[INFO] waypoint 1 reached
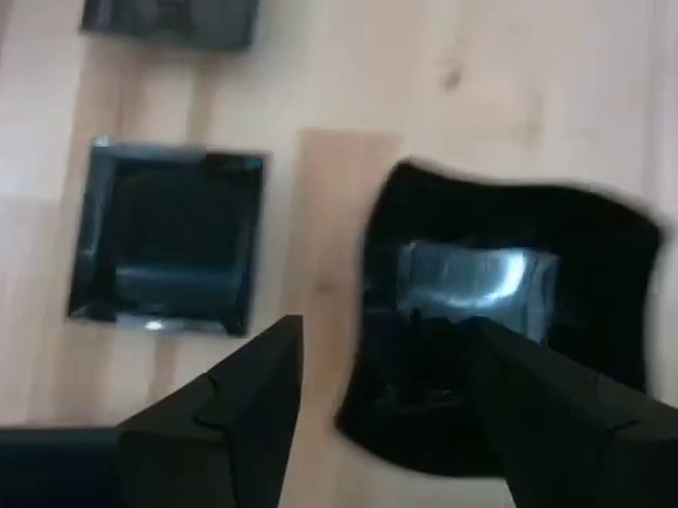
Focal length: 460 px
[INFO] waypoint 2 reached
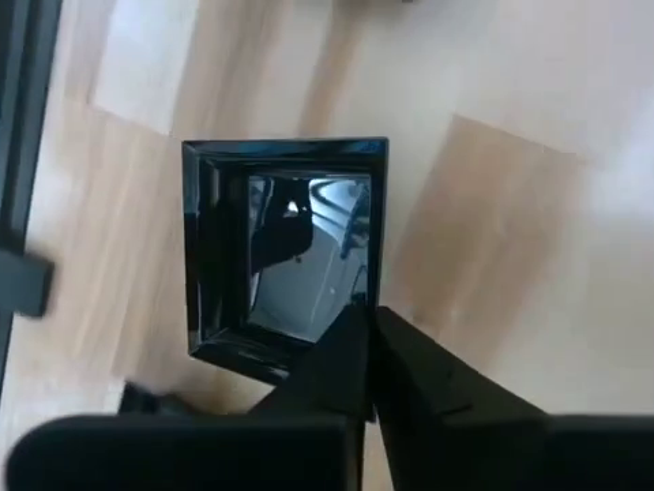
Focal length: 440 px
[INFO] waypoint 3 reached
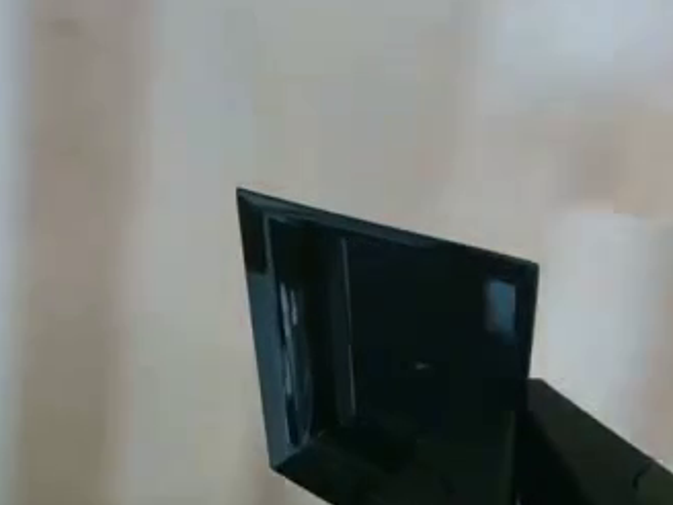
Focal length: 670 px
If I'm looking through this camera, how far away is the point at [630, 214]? 199mm
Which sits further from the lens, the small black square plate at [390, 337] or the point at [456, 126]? The point at [456, 126]
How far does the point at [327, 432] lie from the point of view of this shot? 125mm
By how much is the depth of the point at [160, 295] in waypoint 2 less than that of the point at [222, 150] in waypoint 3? 53mm
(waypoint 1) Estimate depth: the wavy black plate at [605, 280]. 135mm
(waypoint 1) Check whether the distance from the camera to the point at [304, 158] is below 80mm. No
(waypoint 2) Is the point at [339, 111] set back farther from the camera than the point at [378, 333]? Yes
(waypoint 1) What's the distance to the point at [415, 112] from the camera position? 171mm
